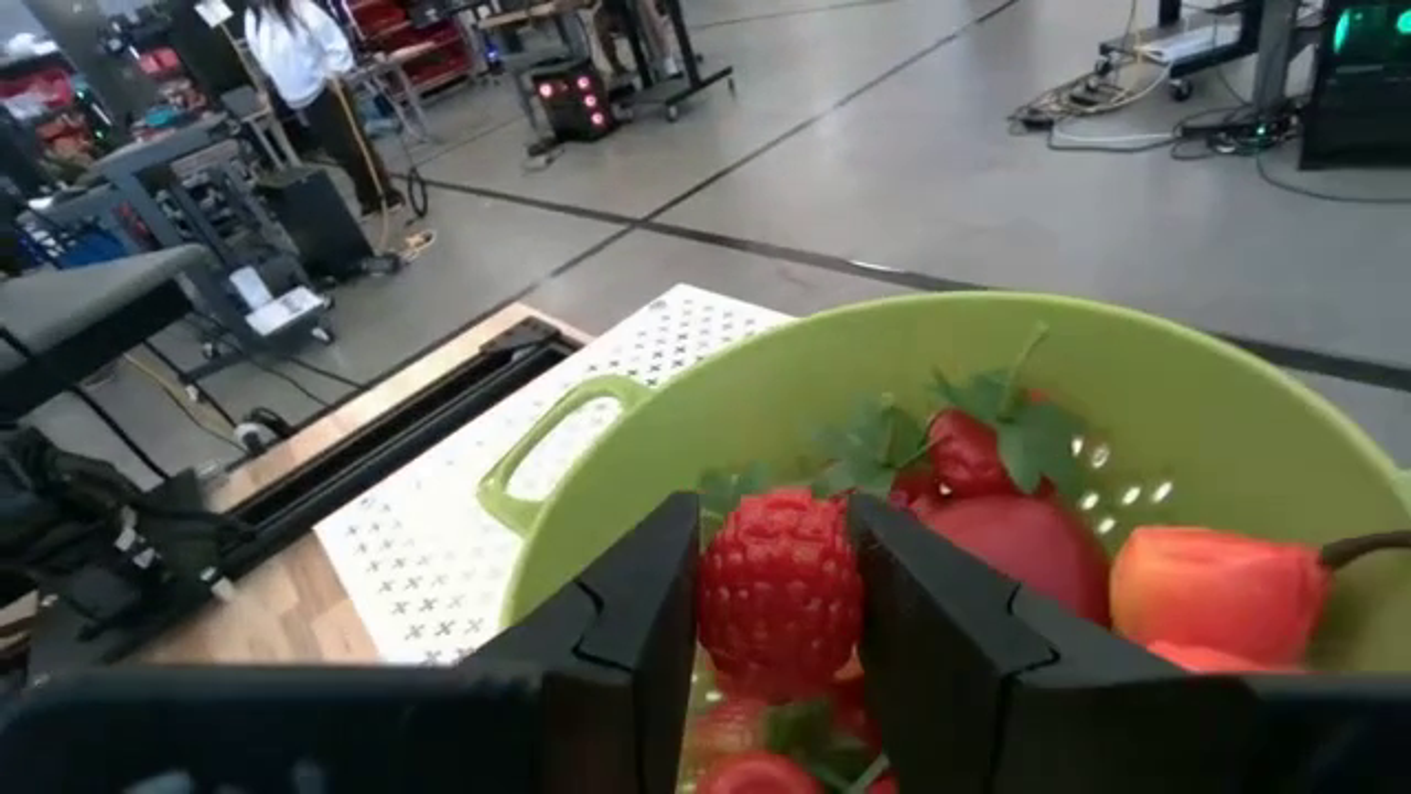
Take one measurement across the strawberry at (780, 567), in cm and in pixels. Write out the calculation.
Real span: about 2.8 cm
Edge pixels: (780, 490), (780, 700)
Apparent span = 700 - 490 = 210 px
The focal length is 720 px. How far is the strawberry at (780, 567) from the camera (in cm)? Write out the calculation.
Distance = focal length * real span / apparent span = 720 * 2.8 / 210 = 9.6 cm
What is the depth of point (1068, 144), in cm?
271.1
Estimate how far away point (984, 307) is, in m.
0.176
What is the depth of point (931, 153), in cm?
299.5
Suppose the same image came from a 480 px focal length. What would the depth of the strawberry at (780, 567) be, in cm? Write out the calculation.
Distance = focal length * real span / apparent span = 480 * 2.8 / 210 = 6.4 cm
